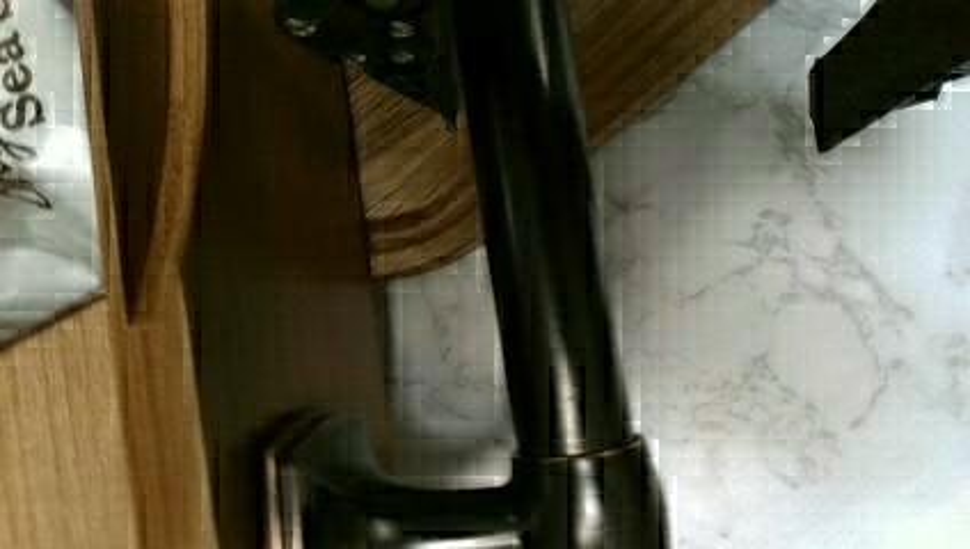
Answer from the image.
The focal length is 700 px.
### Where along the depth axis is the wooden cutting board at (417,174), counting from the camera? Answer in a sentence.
It's 19.8cm away.

